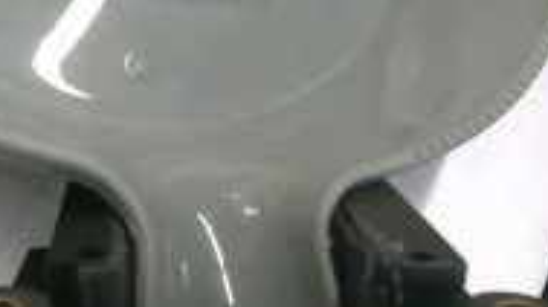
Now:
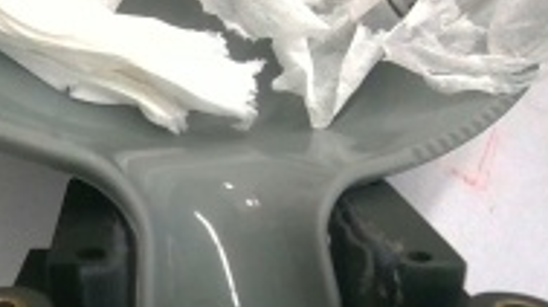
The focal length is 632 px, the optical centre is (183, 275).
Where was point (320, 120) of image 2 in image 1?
moved
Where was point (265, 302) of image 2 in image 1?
moved
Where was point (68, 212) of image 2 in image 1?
on the gripper
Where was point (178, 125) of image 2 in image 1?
moved
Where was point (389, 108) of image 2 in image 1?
moved
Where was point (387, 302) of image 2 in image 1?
on the gripper
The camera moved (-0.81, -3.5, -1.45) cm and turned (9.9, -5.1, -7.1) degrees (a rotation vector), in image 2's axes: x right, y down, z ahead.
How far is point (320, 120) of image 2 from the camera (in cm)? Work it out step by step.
In image 1: it moved, so can't triangulate
Depth by eye ≈ 11.0 cm
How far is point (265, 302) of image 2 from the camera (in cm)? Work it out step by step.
In image 1: it moved, so can't triangulate
Depth by eye ≈ 9.0 cm
